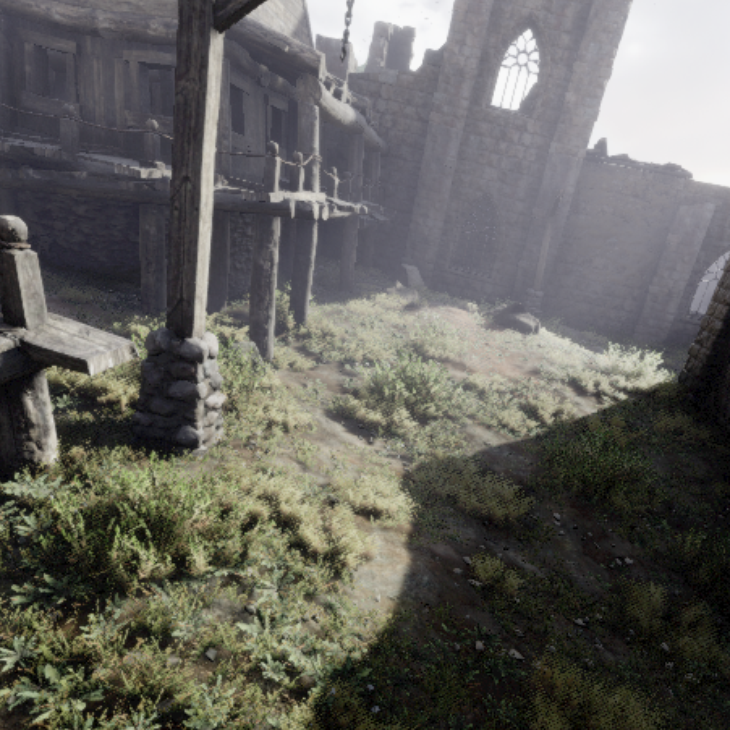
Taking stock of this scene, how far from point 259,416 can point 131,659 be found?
4227mm

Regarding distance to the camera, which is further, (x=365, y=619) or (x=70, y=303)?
(x=70, y=303)

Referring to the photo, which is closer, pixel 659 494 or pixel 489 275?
pixel 659 494

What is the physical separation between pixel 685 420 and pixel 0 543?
1080cm

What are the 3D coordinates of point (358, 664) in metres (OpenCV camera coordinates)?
(-0.04, 2.00, 3.28)

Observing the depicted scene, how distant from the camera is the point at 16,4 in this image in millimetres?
11666

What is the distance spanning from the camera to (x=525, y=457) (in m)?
8.07

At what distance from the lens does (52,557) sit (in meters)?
3.56

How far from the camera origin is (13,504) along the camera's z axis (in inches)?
163

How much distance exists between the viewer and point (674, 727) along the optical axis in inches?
125

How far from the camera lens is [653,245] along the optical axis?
2043 centimetres

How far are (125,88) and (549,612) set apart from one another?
12.6 metres

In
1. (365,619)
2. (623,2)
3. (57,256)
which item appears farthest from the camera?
(623,2)

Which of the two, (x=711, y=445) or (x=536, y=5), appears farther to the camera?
(x=536, y=5)

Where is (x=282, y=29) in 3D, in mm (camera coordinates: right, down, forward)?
(-2175, -8982, 15105)

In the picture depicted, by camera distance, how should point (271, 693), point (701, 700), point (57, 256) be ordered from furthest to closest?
point (57, 256) → point (701, 700) → point (271, 693)

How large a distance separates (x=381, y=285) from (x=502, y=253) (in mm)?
6482

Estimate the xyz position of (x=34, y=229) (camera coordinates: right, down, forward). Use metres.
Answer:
(-7.57, -3.05, 12.75)

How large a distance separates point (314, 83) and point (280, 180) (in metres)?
3.16

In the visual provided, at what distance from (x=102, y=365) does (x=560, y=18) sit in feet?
70.8

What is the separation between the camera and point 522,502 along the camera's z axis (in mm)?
6511

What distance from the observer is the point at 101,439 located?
5297 millimetres

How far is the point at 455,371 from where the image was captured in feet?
37.2
